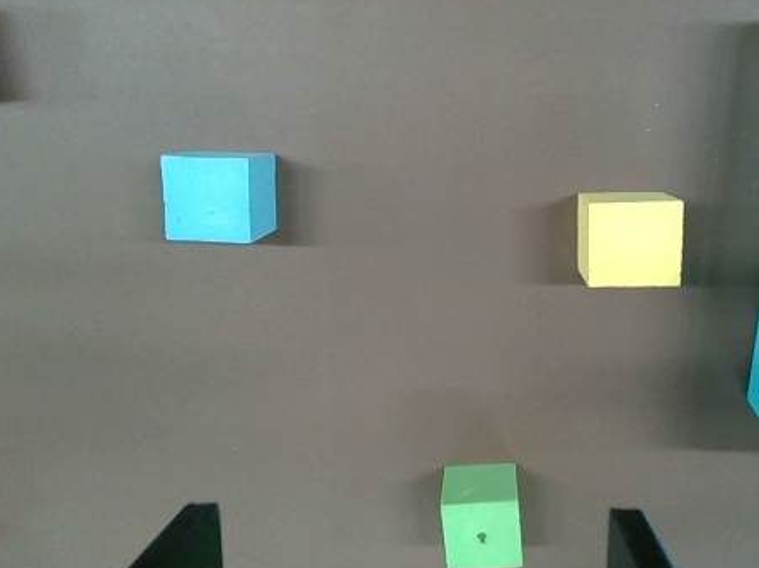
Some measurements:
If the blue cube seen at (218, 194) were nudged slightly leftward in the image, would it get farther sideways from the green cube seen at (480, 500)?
yes
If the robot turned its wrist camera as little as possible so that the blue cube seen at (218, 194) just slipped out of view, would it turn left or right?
right
